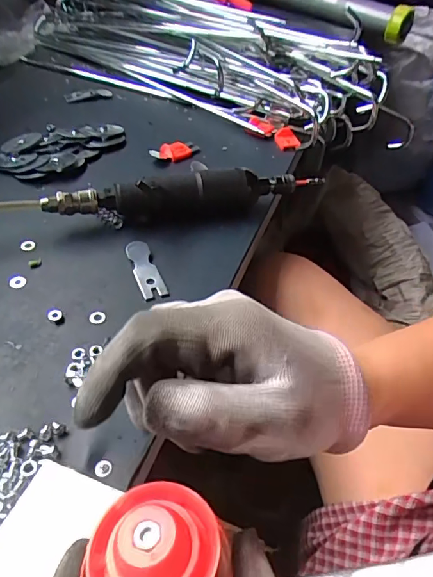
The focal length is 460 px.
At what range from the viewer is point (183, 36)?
0.678m

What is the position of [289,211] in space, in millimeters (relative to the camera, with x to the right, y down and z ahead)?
(118, -123, 747)

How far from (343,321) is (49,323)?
11.02 inches

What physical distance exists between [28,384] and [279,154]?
39.3cm

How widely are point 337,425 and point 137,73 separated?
2.105 feet

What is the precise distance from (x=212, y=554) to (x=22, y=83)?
693mm

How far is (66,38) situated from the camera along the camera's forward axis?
2.565ft

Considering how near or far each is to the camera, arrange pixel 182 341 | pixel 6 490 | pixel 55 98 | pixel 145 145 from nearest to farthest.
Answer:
pixel 182 341 < pixel 6 490 < pixel 145 145 < pixel 55 98

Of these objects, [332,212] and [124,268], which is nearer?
[124,268]

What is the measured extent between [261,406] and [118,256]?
0.263 meters

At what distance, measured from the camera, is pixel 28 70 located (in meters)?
0.709

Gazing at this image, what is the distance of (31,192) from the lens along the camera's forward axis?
1.570ft

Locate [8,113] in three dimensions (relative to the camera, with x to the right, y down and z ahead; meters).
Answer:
(-0.269, -0.226, 0.593)

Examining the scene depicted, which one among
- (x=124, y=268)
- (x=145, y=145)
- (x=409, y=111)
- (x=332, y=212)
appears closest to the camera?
(x=124, y=268)

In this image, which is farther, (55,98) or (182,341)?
(55,98)

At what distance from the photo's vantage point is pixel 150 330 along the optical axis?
17.6cm

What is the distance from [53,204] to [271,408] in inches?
12.22

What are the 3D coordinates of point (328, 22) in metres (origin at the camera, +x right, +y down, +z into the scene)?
(0.248, -0.589, 1.030)

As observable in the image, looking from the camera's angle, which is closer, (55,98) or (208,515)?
(208,515)

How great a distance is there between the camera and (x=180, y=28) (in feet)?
2.226

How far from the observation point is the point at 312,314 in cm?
47.2

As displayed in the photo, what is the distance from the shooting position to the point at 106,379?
17.3 cm

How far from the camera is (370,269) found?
741 mm
